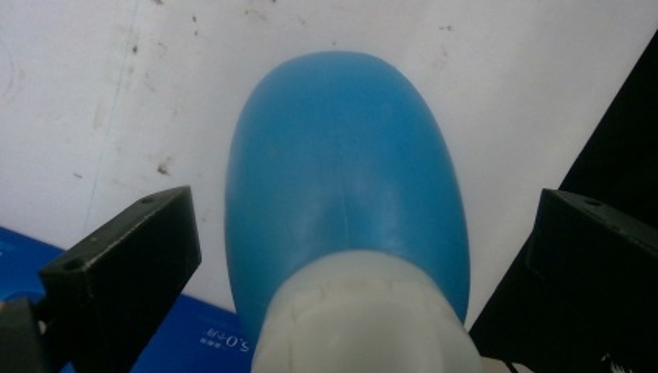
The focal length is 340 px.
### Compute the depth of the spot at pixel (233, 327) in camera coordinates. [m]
0.241 metres

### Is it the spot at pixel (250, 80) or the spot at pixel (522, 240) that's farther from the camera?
the spot at pixel (522, 240)

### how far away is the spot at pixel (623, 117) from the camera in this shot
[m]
0.225 metres

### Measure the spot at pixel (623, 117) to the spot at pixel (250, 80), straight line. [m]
0.249 metres

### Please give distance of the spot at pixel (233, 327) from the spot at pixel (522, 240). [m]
0.219 metres

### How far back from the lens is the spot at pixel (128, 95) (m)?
0.213 metres

